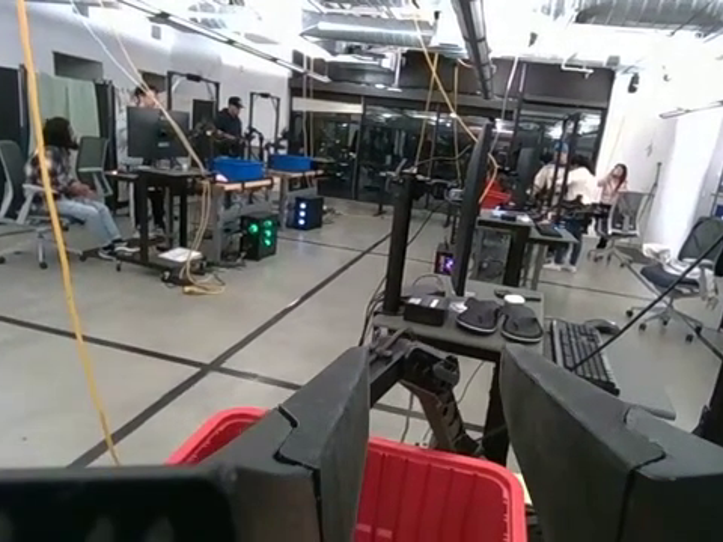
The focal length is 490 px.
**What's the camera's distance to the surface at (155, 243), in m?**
Maybe 5.16 m.

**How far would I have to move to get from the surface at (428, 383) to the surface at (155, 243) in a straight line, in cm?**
approx 509 cm

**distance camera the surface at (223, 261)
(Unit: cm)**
Roughly 538 cm.

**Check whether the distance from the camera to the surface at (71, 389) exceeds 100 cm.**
yep

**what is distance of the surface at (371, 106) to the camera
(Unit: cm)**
It's roughly 658 cm from the lens.

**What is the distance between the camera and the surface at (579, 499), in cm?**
About 7 cm.

